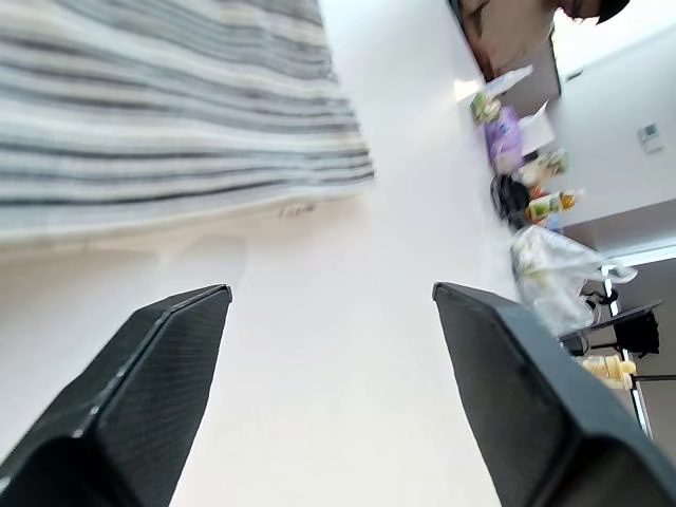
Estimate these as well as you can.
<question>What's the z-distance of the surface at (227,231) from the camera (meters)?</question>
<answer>0.157 meters</answer>
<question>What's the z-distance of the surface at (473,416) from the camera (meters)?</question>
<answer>0.076 meters</answer>
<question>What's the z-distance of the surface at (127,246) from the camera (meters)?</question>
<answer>0.122 meters</answer>
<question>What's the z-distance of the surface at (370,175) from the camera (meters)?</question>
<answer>0.257 meters</answer>
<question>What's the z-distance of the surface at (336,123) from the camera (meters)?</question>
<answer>0.233 meters</answer>
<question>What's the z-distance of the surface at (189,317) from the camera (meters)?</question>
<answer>0.076 meters</answer>
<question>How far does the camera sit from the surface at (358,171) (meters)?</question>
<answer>0.244 meters</answer>
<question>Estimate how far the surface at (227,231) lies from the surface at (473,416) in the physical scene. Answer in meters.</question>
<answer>0.130 meters</answer>
